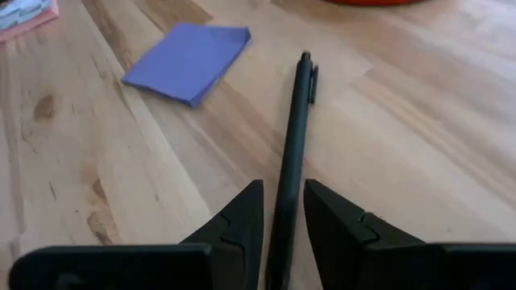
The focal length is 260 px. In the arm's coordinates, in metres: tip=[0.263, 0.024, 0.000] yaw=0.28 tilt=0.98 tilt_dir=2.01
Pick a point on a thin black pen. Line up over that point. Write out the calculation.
Thin black pen: pixel (290, 157)
Going straight down, the gripper lands at: (291, 198)
Offset right in the picture: about 0.001 m
Offset up in the picture: about 0.022 m
Picture right, in the arm's axes = (cos(yaw), sin(yaw)) = (cos(0.28), sin(0.28)) = (0.961, 0.276)
Picture up, in the arm's axes = (-sin(yaw), cos(yaw)) = (-0.276, 0.961)
Move = offset right * picture right + offset up * picture up = 0.001 * (0.961, 0.276) + 0.022 * (-0.276, 0.961) = (-0.005, 0.021) m
Target = tip + move = (0.263, 0.024) + (-0.005, 0.021) = (0.258, 0.045) m
Distance to move = sqrt((-0.005)^2 + 0.021^2) = 0.022 m
Lined up already (within 0.02 m)? 0.022 >= 0.02, so no
